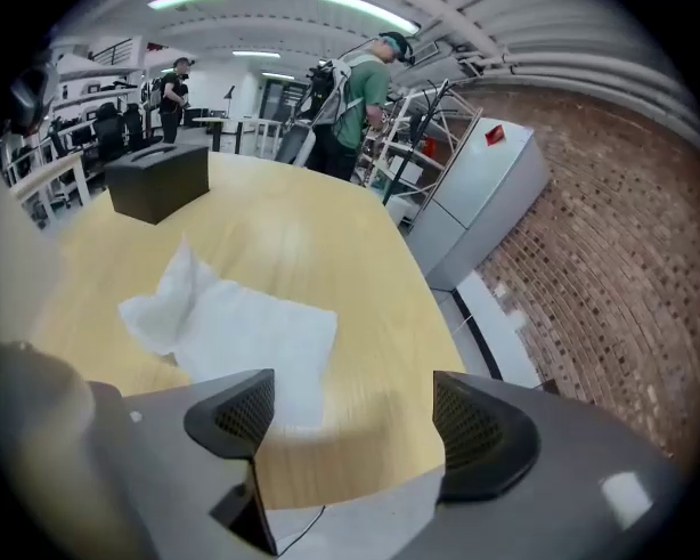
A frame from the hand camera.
Q1. The white tissue: less than 5 cm from camera? Return JSON.
A1. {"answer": false}

Q2. What depth would a depth sensor at the camera report for point <491, 313>, in centimetres? Roughly is fine. Return JSON.
A2. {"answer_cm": 124}

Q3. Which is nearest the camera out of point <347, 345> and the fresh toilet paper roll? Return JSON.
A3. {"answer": null}

